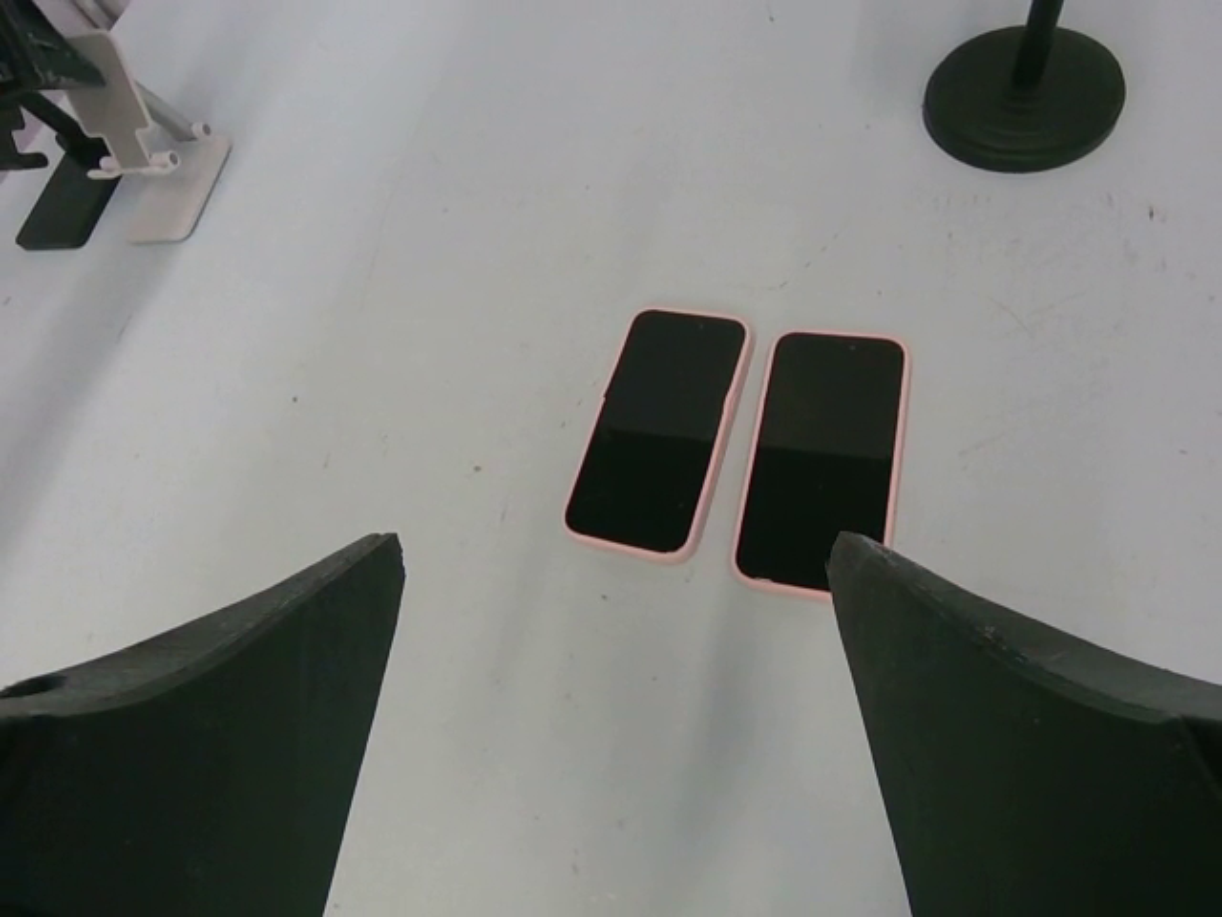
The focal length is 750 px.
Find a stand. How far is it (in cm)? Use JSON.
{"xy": [1020, 100], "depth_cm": 44.4}
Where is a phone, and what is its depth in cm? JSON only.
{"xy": [642, 491], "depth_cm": 40.4}
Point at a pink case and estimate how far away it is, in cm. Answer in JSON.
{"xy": [684, 553], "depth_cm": 38.5}
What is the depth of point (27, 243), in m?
0.640
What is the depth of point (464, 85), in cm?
59.0
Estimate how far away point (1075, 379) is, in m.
0.380
